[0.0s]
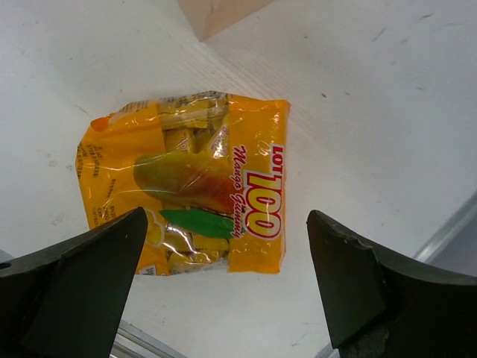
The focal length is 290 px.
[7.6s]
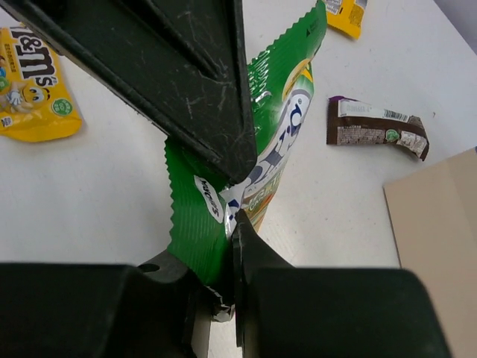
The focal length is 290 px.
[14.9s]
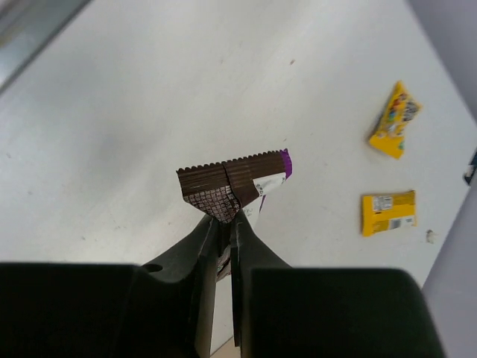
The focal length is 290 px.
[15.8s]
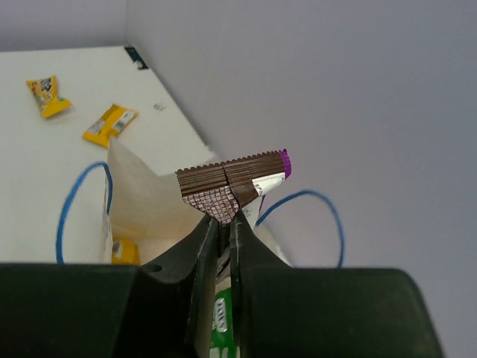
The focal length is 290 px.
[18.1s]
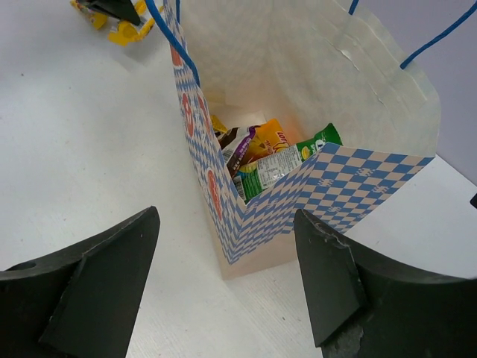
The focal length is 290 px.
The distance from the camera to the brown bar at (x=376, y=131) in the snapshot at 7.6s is 33.1 cm.
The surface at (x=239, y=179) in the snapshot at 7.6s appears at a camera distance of 10.5 cm.
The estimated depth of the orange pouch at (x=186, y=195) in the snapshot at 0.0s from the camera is 20.4 cm.
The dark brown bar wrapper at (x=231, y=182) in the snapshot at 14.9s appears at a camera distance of 12.8 cm.
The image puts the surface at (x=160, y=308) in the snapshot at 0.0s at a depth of 30.2 cm.
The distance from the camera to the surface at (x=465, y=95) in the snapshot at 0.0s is 27.4 cm.
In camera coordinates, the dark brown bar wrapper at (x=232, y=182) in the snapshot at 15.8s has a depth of 13.1 cm.
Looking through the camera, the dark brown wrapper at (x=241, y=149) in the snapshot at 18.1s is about 41.1 cm away.
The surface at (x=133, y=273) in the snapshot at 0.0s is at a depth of 13.1 cm.
